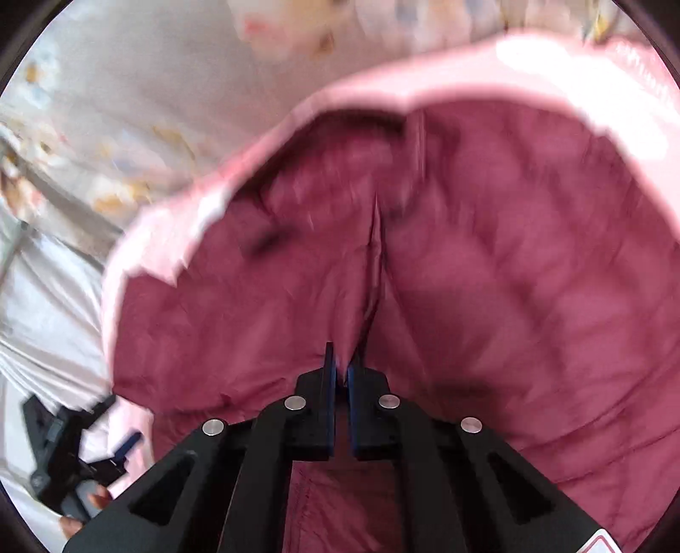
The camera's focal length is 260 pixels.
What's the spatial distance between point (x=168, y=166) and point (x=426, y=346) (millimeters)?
540 millimeters
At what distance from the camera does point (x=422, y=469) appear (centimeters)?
5.0 centimeters
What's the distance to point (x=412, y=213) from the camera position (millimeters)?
167 millimeters
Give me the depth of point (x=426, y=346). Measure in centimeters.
12.3 centimeters
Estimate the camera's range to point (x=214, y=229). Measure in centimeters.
32.5 centimeters
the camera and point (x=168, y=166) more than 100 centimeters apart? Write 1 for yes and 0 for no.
0
